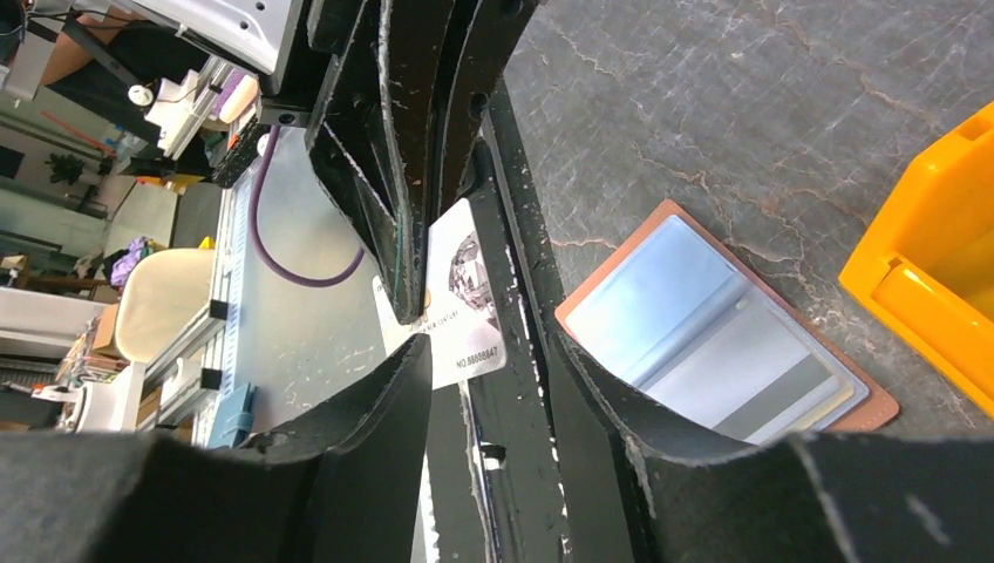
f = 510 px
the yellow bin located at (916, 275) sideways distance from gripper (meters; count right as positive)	0.157
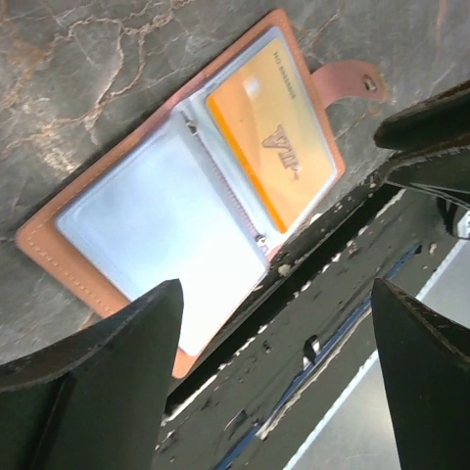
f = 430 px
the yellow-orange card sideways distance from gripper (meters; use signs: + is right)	-0.009
